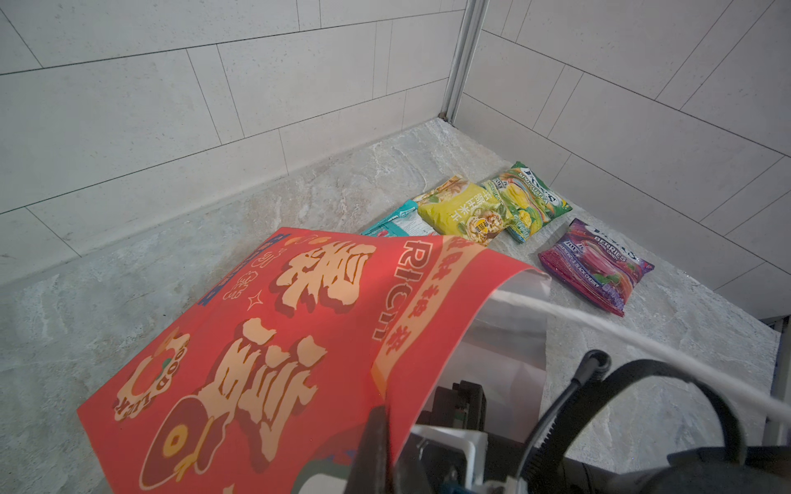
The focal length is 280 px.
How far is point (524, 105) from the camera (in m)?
0.639
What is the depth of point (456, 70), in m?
0.670
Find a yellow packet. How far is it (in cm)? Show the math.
Position in the image: (459, 208)
Endpoints: (436, 188), (493, 238)
Apparent span = sqrt((493 - 436)^2 + (238 - 188)^2) = 76 px
Physical span ≈ 12.9 cm
Depth = focal length * physical span / apparent span = 280 * 12.9 / 76 = 47.5 cm
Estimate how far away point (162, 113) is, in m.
0.367
